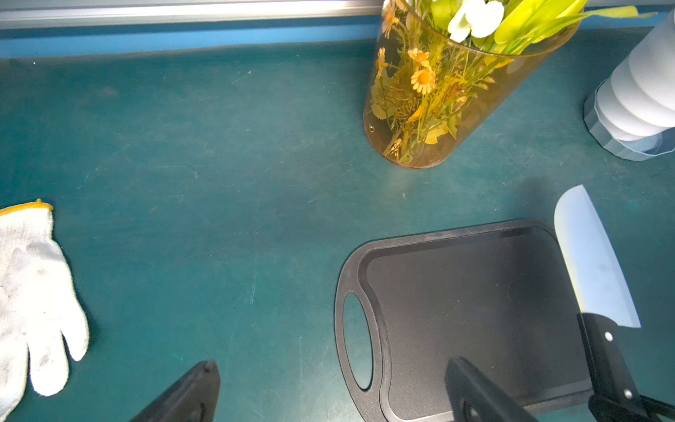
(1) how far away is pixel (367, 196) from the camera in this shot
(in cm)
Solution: 31 cm
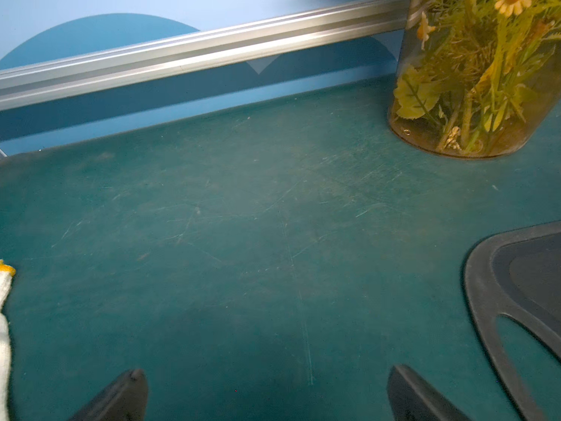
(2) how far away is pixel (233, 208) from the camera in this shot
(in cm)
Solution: 23 cm
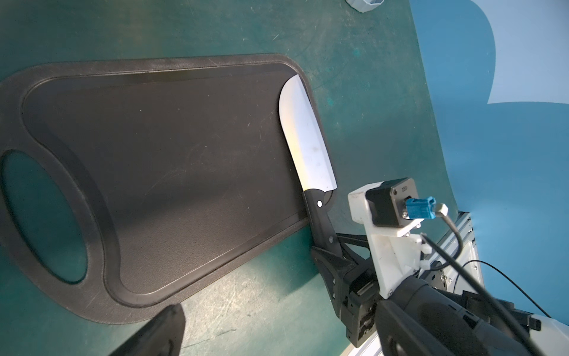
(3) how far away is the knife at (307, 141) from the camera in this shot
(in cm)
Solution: 26 cm
